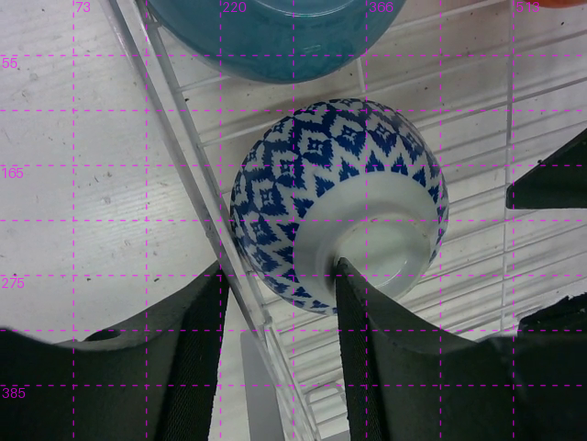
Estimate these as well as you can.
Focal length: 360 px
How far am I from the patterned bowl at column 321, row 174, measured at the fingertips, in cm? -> 4.7 centimeters
